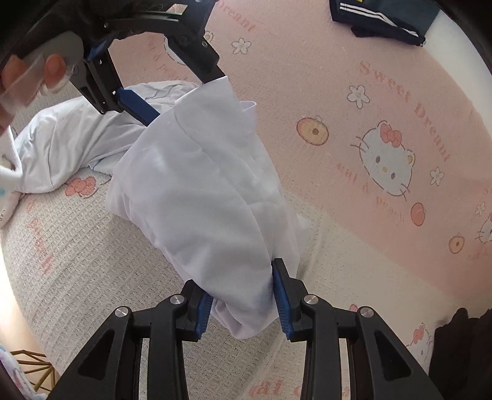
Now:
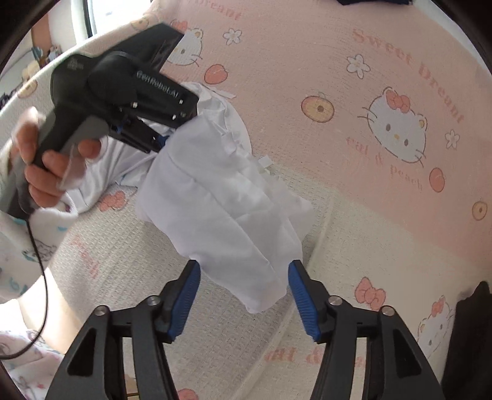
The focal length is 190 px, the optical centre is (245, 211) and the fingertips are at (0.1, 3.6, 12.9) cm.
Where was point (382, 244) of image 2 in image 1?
[367, 272]
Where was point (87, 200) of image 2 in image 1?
[53, 179]
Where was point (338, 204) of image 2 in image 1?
[327, 228]
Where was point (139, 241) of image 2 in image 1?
[103, 238]
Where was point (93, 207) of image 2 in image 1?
[59, 188]
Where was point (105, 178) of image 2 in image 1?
[79, 158]
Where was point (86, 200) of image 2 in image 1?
[52, 179]
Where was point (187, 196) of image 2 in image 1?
[192, 166]
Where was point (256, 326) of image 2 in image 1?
[238, 357]
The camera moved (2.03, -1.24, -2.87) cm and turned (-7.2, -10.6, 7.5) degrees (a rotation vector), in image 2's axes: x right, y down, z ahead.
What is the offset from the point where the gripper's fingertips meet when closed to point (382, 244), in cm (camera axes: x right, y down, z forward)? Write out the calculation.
In image 1: (367, 272)
Lens distortion: significant, but it mostly cancels in the depth
With the camera's turn undone = (367, 272) rotated by (7.2, 10.6, -7.5) degrees = (426, 233)
Shift in x = 426 - 382 = 44 px
Pixels from centre = 426 - 245 = 181 px
Depth = (focal length * move right - pixels from centre * move ahead) / shift = (190 * 2.03 - 181 * (-2.87)) / 44 = (385.7 - (-519.47)) / 44 = 905.17 / 44 = 20.6 cm
Right of the camera: about 18.4 cm
Down from the camera: about 4.4 cm
Offset = (right, down, depth) - fingertips = (18.4, 4.4, 20.6) - (0.1, 3.6, 12.9) = (18.3, 0.8, 7.7) cm
Between the fingers? no
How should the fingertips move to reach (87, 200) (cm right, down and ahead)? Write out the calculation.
In image 1: (53, 179)
Lens distortion: too large to triangulate
Estimated depth: about 18.6 cm
Right of the camera: about -21.0 cm
Down from the camera: about -1.5 cm
Offset = (right, down, depth) - fingertips = (-21.0, -1.5, 18.6) - (0.1, 3.6, 12.9) = (-21.1, -5.1, 5.7) cm
Between the fingers? no
